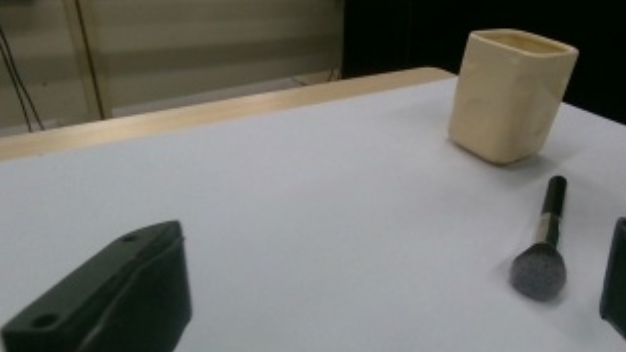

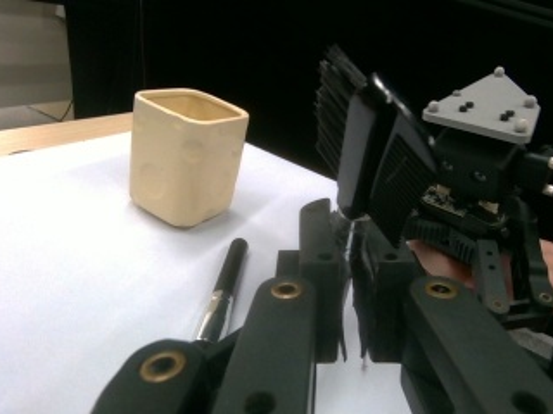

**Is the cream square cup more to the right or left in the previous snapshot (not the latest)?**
right

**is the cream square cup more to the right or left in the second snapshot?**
left

